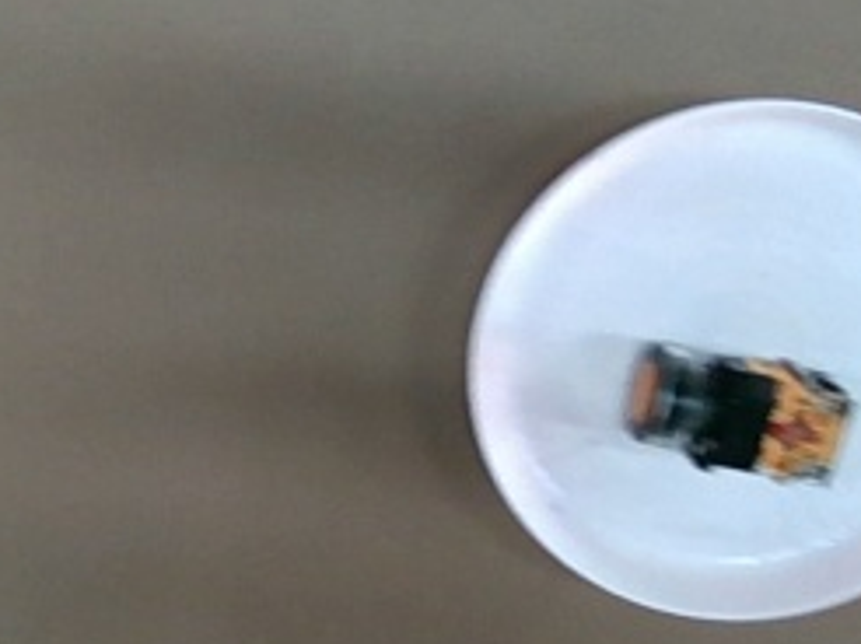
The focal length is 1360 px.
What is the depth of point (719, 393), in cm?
45.2
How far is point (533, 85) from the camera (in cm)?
45.6
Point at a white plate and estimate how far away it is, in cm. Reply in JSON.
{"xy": [806, 232], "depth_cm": 45.7}
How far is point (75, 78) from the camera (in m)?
0.469
